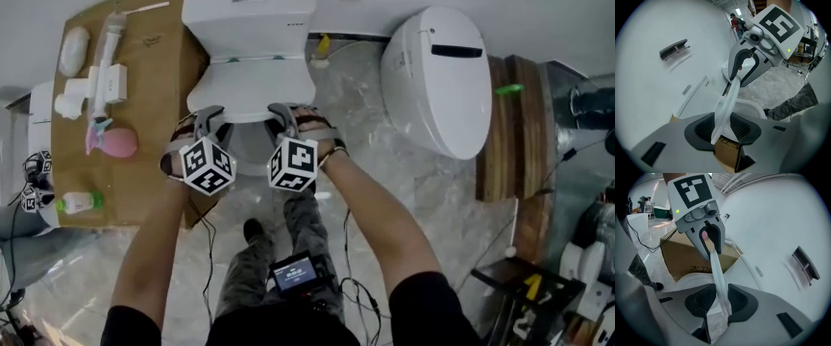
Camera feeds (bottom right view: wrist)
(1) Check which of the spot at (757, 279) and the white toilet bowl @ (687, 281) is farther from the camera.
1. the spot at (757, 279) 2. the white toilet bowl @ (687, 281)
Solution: 2. the white toilet bowl @ (687, 281)
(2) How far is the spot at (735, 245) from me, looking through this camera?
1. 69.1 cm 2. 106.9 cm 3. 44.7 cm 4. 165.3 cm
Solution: 1. 69.1 cm
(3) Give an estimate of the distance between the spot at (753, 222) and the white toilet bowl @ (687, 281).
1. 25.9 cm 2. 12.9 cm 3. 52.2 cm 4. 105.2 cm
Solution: 4. 105.2 cm
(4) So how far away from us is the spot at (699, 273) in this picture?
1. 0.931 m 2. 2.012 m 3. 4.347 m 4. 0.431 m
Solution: 4. 0.431 m
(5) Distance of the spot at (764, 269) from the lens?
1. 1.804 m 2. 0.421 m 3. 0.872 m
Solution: 2. 0.421 m
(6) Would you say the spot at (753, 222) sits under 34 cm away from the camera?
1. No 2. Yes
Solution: 1. No
